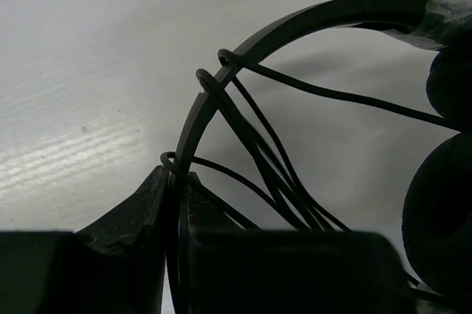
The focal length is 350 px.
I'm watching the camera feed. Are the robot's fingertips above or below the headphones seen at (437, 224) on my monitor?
In the photo, the robot's fingertips are above the headphones seen at (437, 224).
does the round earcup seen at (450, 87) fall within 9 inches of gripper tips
yes
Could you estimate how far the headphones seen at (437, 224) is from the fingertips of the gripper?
That's about 11.3 centimetres.
